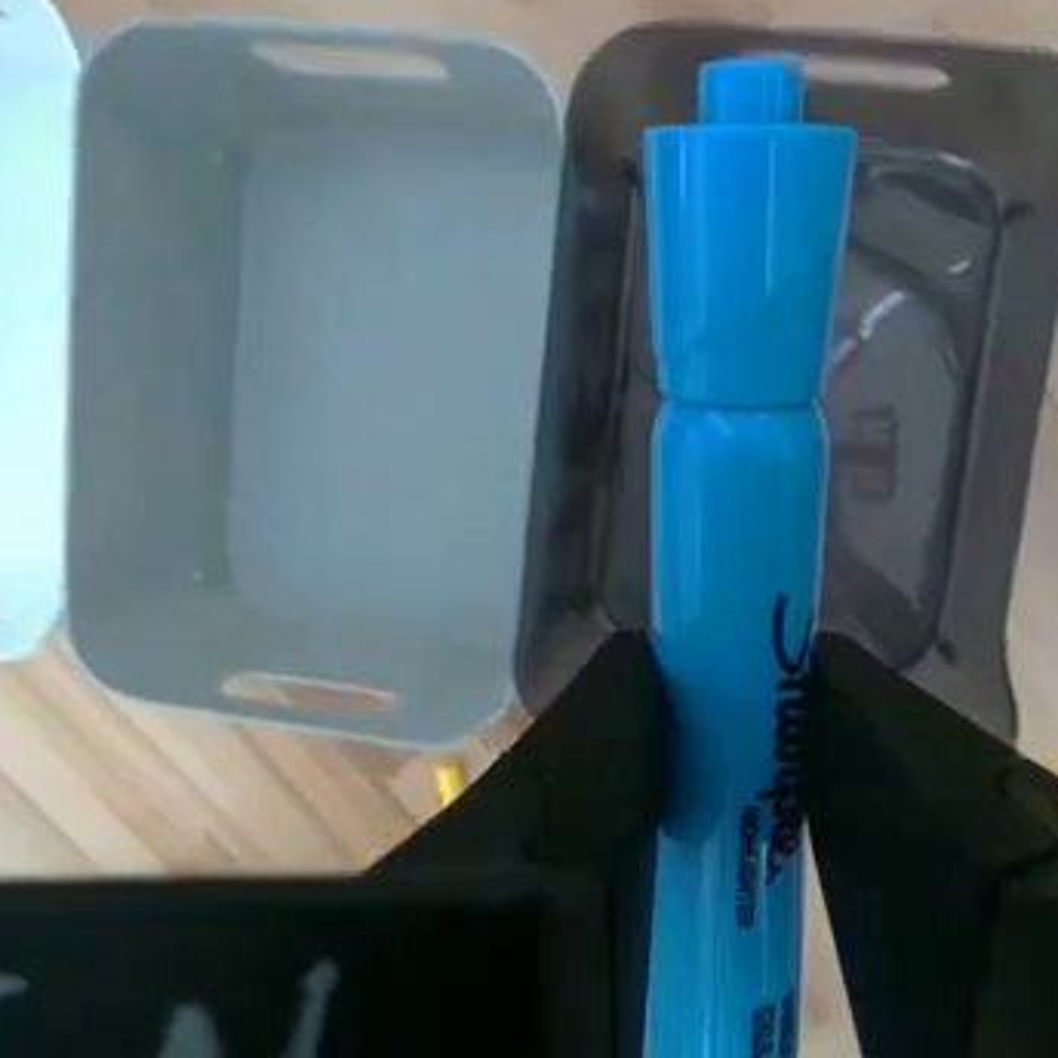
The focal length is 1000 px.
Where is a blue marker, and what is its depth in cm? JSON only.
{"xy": [748, 170], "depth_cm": 8.1}
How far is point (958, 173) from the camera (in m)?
0.32
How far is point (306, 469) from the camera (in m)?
0.36
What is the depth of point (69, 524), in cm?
29.0
